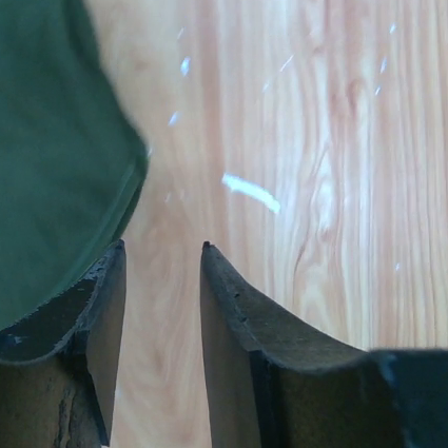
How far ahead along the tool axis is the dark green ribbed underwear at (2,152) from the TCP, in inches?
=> Still 3.4 inches.
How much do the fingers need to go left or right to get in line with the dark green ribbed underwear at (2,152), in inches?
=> Just about 3.3 inches left.
